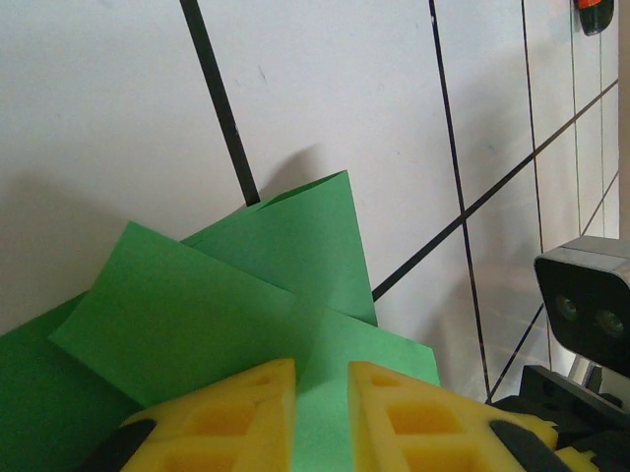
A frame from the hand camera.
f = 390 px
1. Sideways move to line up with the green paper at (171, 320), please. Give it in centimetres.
Just about 2.8cm left.
